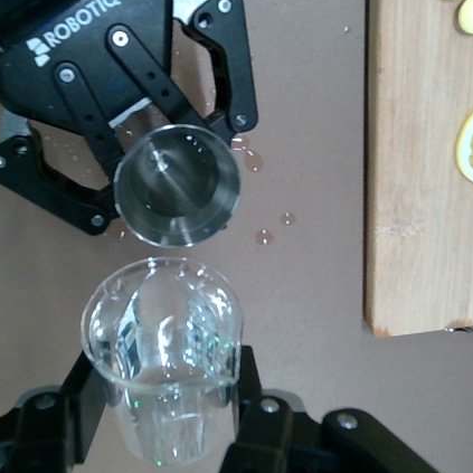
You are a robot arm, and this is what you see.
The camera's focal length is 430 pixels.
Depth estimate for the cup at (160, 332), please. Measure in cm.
approx. 13.9 centimeters
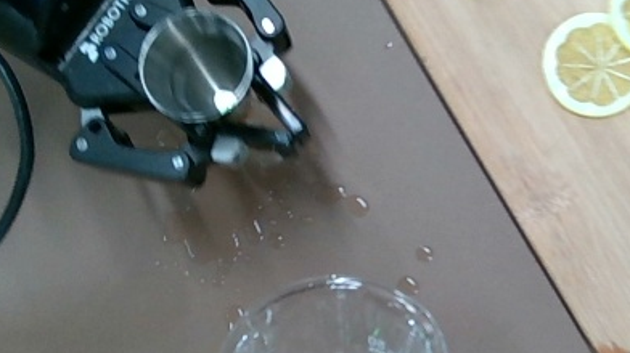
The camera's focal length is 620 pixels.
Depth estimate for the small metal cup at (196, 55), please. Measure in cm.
approx. 25.1 centimeters
